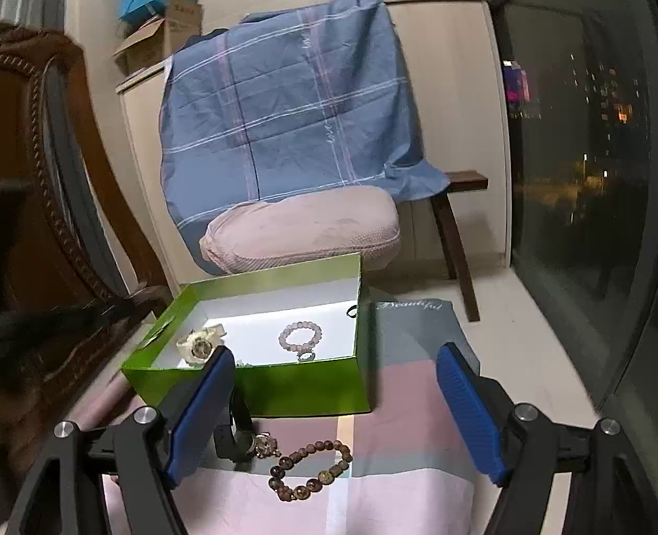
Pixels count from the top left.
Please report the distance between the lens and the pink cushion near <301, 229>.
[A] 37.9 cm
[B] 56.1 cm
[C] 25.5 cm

B

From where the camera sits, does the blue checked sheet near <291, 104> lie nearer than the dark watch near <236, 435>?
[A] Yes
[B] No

B

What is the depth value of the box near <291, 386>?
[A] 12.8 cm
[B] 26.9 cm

B

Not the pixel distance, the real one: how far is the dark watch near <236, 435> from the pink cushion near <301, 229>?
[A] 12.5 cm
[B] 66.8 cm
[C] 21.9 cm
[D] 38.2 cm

D

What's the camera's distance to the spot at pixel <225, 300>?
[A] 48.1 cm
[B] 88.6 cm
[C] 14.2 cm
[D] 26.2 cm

A

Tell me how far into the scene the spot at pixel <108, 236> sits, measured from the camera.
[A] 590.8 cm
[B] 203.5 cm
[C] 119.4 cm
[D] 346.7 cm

C

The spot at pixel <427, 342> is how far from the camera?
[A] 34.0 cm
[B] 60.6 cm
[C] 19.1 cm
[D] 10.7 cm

A

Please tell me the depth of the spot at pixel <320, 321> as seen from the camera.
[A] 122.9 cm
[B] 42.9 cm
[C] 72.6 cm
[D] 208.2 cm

B

